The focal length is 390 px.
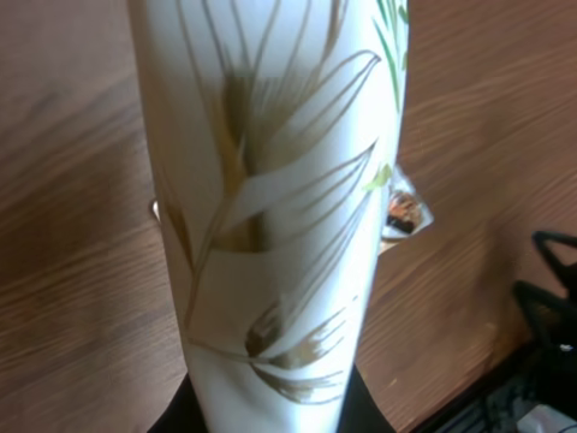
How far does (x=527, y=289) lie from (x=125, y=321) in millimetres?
363

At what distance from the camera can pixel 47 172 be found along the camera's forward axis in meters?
0.287

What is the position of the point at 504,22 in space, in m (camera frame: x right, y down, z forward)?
(0.251, -0.226, 0.468)

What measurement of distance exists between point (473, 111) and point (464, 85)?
0.031 meters

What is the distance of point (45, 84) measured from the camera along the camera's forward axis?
279mm

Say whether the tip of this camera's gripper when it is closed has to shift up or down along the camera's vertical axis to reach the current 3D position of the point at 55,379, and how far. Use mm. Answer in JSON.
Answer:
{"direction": "down", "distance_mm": 101}

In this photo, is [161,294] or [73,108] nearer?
[73,108]

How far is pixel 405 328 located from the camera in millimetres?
465

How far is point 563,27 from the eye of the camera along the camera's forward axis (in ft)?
1.681

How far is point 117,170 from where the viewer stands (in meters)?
0.308

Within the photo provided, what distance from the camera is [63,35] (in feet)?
0.919

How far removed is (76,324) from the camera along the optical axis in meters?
0.309

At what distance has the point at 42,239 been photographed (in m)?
0.291

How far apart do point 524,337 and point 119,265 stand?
544 mm

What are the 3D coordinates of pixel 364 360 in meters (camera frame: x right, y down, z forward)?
(0.085, 0.162, 0.445)

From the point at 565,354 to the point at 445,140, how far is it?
23.9cm

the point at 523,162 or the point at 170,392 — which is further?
the point at 523,162

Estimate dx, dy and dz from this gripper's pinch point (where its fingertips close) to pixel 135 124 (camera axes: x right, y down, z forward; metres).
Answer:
(-0.118, -0.109, 0.215)

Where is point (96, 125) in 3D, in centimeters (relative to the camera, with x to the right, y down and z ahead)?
(-15.1, -7.1, 29.8)

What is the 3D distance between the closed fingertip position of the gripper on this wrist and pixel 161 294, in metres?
0.265

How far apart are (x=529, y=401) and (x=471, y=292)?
166 millimetres

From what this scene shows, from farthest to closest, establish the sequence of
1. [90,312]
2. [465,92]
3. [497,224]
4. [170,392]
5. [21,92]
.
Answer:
[497,224], [465,92], [170,392], [90,312], [21,92]

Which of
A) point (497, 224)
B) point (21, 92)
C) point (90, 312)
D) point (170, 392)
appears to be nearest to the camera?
point (21, 92)

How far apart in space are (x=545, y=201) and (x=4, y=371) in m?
0.637

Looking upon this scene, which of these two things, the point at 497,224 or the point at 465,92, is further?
the point at 497,224

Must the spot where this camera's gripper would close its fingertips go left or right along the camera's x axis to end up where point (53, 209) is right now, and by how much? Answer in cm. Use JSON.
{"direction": "left", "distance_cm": 17.6}

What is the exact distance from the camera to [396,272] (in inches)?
17.58
